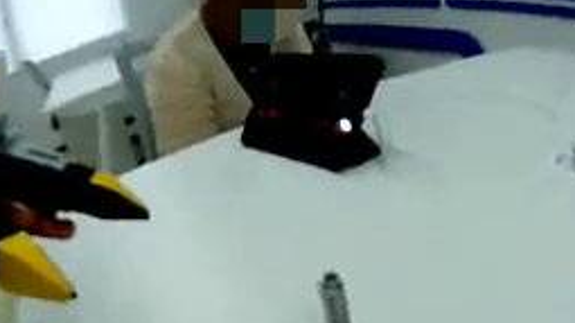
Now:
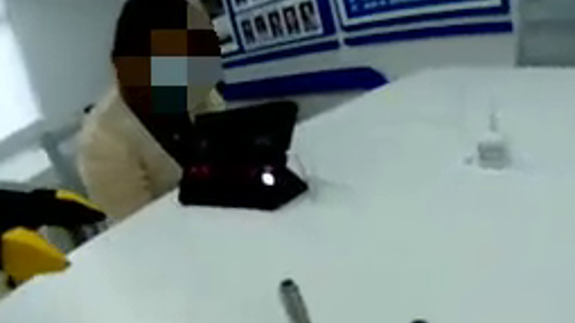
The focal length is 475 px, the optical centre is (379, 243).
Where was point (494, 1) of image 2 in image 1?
out of view
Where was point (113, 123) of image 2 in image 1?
[189, 46]
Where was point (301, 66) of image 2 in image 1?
[398, 19]
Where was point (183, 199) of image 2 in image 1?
[246, 141]
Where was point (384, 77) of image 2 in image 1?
[481, 47]
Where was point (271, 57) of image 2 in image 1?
[369, 4]
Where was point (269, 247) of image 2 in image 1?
[323, 220]
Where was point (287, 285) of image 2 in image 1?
[330, 279]
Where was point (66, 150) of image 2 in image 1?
[137, 66]
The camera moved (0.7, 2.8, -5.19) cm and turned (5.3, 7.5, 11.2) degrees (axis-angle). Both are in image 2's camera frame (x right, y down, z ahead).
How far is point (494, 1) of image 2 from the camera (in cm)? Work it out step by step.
In image 1: out of view, so can't triangulate
Depth ≈ 210.6 cm
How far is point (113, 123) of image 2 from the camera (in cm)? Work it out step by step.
In image 1: (189, 46)
Lens distortion: too large to triangulate
Depth ≈ 81.5 cm
